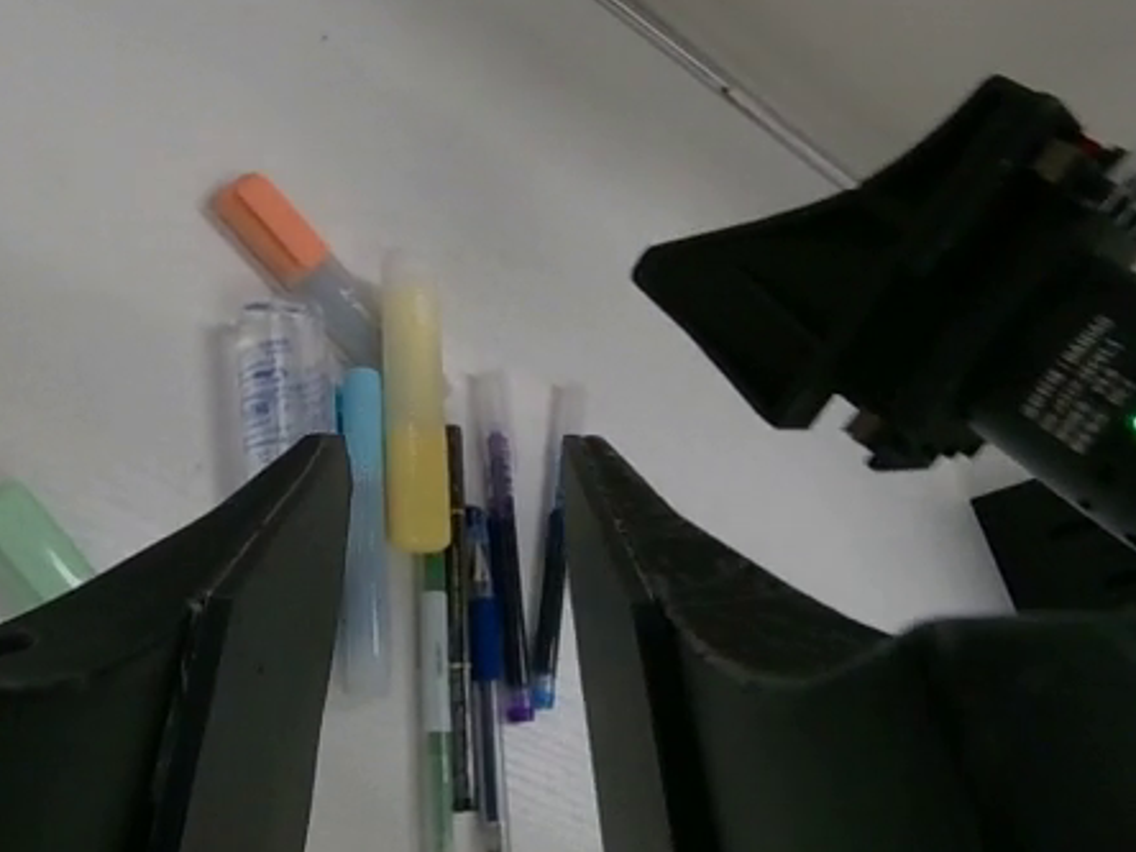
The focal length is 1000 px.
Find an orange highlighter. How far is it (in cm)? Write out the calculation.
Location: (259, 216)
Edge pixels: (231, 182), (380, 347)
Span in pixels = √((380 − 231)² + (347 − 182)²) = 222 px
Real span ≈ 8.5 cm
Depth = focal length × real span ÷ span in pixels = 1000 × 8.5 ÷ 222 = 38.3 cm
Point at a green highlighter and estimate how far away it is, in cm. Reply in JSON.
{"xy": [19, 556], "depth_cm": 29.0}
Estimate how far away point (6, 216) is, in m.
0.34
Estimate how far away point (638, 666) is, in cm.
7.2
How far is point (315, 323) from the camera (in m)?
0.38
